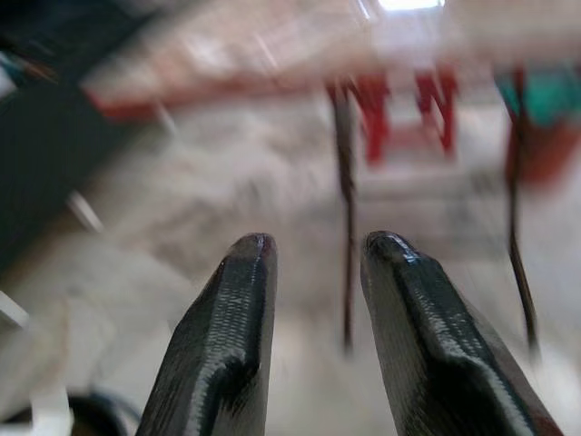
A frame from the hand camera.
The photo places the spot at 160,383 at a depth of 6 cm.
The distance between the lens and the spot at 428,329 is 6 cm.
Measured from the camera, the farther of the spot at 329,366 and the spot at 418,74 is the spot at 329,366.
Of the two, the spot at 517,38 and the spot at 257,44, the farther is the spot at 257,44.
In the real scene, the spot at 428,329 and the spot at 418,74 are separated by 30 cm, point to point.
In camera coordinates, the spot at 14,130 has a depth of 91 cm.
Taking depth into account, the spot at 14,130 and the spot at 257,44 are 84 cm apart.
